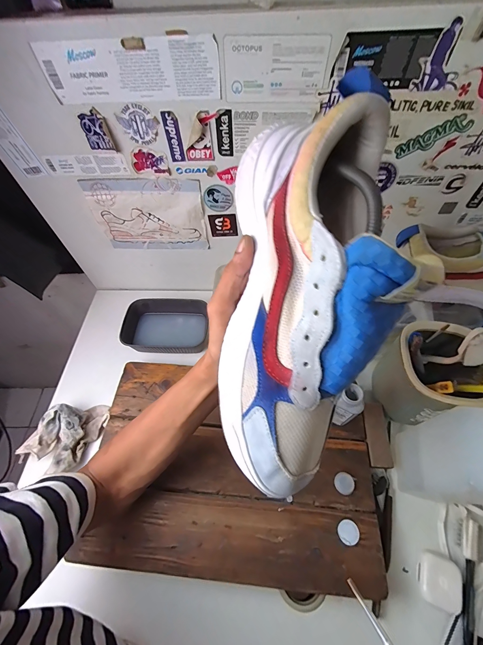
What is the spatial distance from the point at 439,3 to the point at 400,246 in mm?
267

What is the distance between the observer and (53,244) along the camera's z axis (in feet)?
1.940

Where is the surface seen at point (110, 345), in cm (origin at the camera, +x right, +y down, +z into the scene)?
(-29.3, 5.0, 62.7)

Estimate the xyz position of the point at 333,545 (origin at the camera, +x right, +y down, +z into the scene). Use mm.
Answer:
(120, 290, 365)

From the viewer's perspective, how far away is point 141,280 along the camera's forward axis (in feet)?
2.150

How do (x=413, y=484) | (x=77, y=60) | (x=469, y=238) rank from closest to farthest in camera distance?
(x=77, y=60)
(x=413, y=484)
(x=469, y=238)

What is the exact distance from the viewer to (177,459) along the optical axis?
436 mm

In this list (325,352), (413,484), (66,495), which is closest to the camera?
(325,352)

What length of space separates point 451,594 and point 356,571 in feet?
0.382

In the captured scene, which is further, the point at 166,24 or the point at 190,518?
the point at 190,518

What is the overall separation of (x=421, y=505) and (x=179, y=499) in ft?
1.176

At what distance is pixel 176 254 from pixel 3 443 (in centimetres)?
121.6

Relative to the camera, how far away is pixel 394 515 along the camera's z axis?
422 mm

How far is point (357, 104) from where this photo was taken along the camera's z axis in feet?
0.568

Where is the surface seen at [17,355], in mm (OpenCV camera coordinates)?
(-844, 123, 1057)

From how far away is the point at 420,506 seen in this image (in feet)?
1.380

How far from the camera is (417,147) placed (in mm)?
383

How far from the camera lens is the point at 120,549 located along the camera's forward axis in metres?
0.371

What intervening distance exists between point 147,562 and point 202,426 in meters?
0.178

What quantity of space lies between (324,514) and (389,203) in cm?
47.7

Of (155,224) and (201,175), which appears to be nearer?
(201,175)

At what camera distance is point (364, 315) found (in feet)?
0.515

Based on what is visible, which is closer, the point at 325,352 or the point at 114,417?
the point at 325,352
